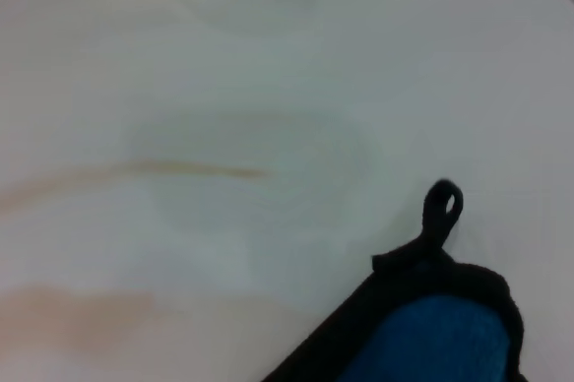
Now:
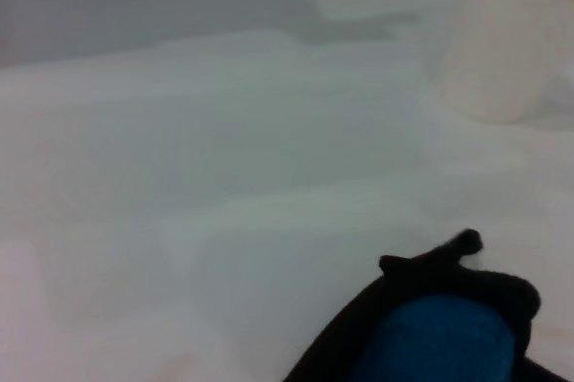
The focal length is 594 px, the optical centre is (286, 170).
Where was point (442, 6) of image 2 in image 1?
out of view
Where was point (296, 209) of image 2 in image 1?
out of view
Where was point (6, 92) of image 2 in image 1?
out of view
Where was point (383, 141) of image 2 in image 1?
[31, 24]
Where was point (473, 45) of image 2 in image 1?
out of view
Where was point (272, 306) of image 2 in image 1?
out of view
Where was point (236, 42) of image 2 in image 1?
out of view
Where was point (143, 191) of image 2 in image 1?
out of view
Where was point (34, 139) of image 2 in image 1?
out of view
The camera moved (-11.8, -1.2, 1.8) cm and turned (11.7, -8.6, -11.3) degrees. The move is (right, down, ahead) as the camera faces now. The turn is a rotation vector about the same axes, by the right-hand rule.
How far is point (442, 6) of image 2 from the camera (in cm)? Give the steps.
Match in image 1: out of view, so can't triangulate
Estimated depth ≈ 39.9 cm
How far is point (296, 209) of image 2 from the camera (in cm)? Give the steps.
Match in image 1: out of view, so can't triangulate
Estimated depth ≈ 26.5 cm
